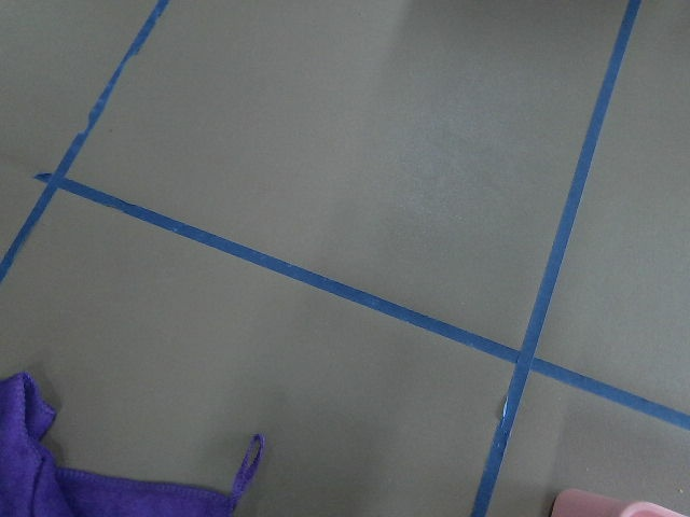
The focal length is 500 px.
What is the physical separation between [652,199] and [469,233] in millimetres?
152

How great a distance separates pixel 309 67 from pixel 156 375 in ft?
0.935

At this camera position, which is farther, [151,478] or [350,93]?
[350,93]

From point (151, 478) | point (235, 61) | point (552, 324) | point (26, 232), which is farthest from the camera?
point (235, 61)

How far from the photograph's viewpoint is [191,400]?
0.365 metres

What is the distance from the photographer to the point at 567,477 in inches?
13.69

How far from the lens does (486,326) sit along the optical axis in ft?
1.234

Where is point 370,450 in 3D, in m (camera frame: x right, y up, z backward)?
(0.017, -0.138, -0.354)

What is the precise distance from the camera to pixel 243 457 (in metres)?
0.354

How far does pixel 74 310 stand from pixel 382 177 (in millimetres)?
262

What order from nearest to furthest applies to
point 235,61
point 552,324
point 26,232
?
point 552,324 < point 26,232 < point 235,61

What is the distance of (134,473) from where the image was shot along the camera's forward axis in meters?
0.353

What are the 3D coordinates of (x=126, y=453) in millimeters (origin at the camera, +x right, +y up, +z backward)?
(-157, -141, -356)

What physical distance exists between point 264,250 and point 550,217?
22.9cm

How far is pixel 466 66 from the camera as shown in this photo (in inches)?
17.15

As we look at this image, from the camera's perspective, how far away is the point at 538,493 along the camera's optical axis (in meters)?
0.345

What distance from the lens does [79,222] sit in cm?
40.2

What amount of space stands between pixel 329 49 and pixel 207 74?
10.9 centimetres

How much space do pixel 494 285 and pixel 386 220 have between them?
0.098 meters

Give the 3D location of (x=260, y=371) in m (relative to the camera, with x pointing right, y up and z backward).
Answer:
(-0.064, -0.085, -0.370)

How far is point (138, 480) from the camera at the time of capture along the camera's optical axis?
349 millimetres

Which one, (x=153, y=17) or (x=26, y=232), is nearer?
(x=26, y=232)

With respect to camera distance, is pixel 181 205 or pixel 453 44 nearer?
pixel 181 205
